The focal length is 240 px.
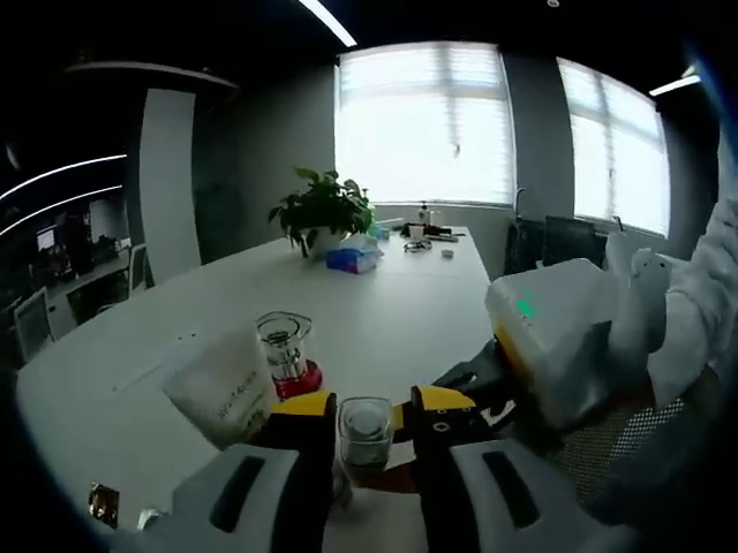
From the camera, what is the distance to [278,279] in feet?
2.38

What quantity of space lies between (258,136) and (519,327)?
10.707 ft

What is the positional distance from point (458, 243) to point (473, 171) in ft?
4.31

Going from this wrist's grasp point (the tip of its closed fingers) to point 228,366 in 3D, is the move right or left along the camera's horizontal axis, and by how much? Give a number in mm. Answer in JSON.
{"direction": "left", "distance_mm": 60}

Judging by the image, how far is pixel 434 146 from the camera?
204.5 cm

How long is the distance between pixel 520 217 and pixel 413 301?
1914 millimetres

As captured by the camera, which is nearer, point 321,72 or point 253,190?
point 321,72

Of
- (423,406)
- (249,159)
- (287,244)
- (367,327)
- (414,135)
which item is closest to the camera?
(423,406)

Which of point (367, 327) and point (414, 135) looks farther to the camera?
point (414, 135)

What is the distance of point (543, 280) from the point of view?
0.08 metres

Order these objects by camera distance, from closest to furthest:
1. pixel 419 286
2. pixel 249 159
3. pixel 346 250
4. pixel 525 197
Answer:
pixel 419 286, pixel 346 250, pixel 525 197, pixel 249 159

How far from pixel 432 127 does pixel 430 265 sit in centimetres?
185.9

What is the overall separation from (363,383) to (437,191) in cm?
218.7

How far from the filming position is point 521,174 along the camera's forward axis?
71.67 inches

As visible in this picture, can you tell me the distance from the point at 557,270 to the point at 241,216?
335.1cm

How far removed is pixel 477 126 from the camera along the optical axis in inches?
72.61

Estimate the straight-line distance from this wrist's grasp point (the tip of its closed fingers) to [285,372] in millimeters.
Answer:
55

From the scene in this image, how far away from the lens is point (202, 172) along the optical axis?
109.70 inches

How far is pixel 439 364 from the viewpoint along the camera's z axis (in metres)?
0.34

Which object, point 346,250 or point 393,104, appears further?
point 393,104

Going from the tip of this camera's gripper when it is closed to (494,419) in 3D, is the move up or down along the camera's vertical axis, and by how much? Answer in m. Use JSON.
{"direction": "down", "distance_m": 0.117}

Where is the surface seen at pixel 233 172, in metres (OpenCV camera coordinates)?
(-1.862, -1.383, 2.648)

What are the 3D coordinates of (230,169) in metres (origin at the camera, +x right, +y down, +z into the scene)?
(-1.934, -1.433, 2.653)

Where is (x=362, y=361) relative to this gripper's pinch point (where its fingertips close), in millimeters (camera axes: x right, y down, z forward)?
(-14, 79, 232)

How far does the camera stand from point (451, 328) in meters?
0.43

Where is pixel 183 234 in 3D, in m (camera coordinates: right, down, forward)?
(-2.227, -0.490, 2.201)

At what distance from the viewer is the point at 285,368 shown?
137mm
